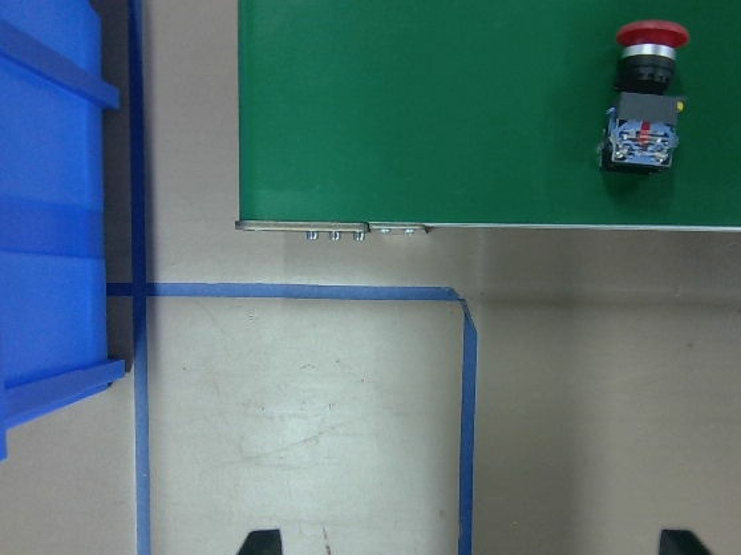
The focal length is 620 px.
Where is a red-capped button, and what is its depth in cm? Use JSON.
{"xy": [644, 32], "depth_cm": 34.4}
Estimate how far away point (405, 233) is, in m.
0.440
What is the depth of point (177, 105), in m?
0.433
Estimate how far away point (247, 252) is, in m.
0.442
